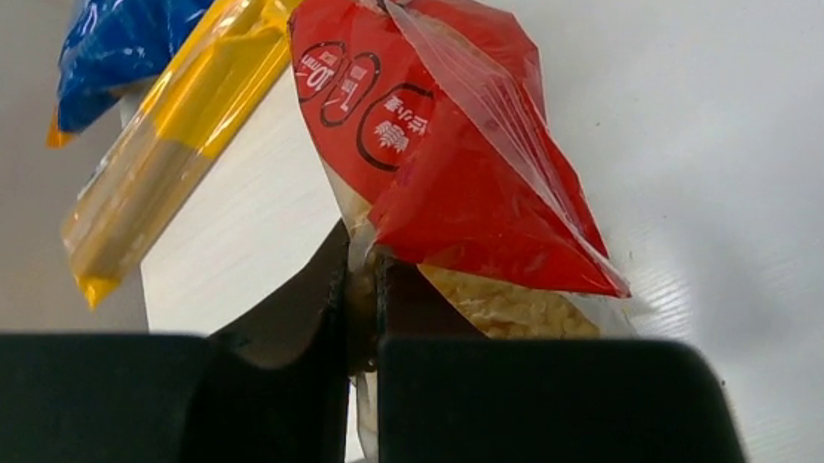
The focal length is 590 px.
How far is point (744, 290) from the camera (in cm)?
52.0
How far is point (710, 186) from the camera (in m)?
0.554
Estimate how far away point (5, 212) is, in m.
0.470
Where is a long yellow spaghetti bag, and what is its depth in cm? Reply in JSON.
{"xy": [236, 52], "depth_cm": 38.7}
